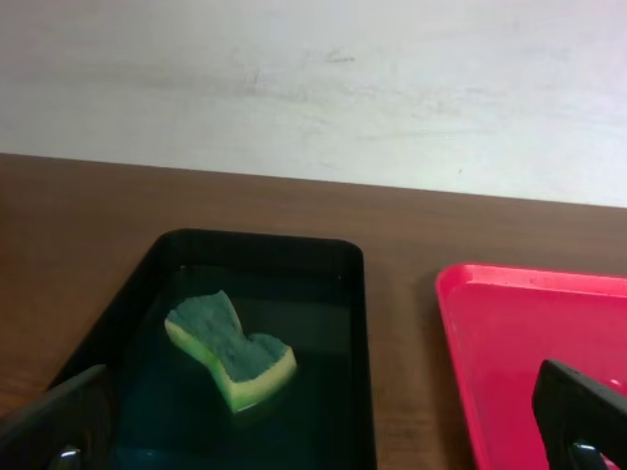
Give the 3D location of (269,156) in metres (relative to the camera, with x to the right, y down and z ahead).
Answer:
(-0.062, -0.114, 0.614)

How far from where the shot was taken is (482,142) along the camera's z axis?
57.2cm

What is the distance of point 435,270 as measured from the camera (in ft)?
1.426

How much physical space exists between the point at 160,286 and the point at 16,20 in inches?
17.61

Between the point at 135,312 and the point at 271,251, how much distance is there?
12.8cm

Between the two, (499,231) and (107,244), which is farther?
(499,231)

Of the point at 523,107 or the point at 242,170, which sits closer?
the point at 523,107

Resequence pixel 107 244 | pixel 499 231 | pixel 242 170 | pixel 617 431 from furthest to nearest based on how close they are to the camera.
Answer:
pixel 242 170
pixel 499 231
pixel 107 244
pixel 617 431

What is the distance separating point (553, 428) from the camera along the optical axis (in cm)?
8.6

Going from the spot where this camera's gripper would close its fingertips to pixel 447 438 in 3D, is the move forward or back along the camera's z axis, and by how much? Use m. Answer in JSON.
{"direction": "forward", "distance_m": 0.173}

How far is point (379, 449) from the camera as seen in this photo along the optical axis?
10.28 inches

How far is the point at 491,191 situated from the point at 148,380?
51.1cm

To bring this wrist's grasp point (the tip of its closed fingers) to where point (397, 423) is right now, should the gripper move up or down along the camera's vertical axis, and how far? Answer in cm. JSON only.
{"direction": "down", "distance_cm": 9.1}

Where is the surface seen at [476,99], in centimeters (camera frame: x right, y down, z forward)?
(21.3, -17.7, 54.5)

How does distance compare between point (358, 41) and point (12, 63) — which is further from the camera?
point (12, 63)

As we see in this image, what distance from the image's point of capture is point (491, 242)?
491 mm

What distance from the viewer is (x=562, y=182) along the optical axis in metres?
0.587

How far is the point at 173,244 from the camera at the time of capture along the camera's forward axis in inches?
15.64

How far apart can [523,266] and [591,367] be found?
118 millimetres

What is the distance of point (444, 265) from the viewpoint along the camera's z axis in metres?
0.443

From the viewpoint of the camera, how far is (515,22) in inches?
19.59

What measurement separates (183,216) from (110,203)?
101mm

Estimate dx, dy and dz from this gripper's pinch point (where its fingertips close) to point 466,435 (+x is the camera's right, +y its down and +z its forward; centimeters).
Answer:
(9.7, 9.7, 17.6)

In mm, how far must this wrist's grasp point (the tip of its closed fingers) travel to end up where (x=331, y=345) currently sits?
245

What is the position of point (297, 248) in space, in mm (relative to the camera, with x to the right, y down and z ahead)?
(-15, 13, 399)

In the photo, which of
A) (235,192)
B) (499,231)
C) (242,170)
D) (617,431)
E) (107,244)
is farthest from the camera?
(242,170)

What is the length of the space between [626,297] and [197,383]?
1.335 feet
